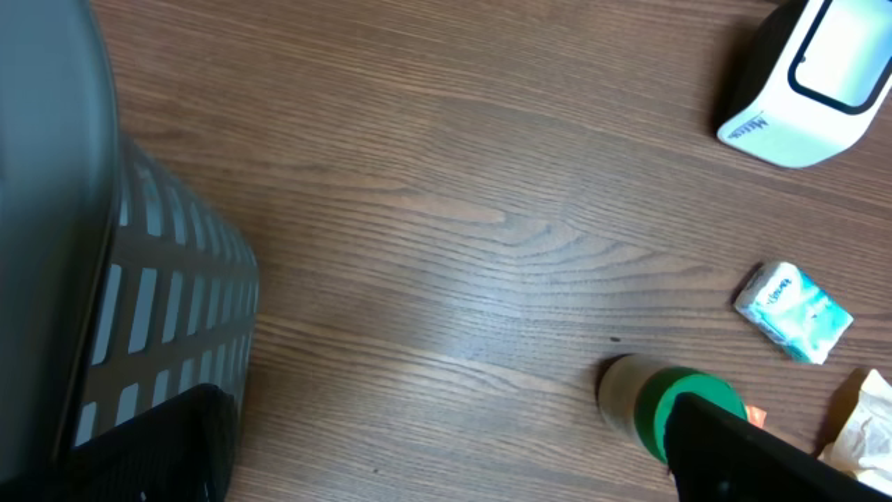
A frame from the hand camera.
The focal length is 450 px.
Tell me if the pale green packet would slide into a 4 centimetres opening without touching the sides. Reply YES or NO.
NO
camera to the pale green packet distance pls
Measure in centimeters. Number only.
36.3
